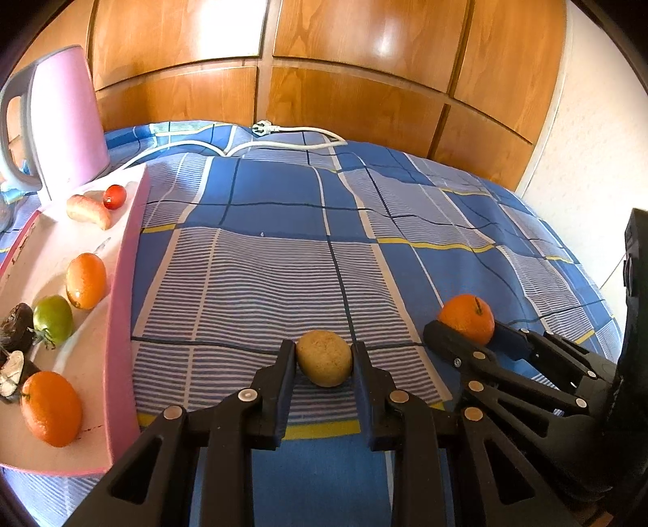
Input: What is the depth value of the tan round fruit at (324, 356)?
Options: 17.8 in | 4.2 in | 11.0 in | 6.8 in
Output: 4.2 in
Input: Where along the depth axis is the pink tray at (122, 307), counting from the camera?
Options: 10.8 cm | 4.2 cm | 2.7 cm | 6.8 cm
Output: 10.8 cm
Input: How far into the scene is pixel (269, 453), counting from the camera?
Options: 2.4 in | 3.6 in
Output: 3.6 in
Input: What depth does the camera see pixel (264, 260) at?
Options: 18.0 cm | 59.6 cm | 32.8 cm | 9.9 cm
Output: 18.0 cm
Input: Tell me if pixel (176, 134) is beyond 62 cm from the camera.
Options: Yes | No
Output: No
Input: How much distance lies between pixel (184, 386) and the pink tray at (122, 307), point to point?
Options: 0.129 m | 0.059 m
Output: 0.059 m
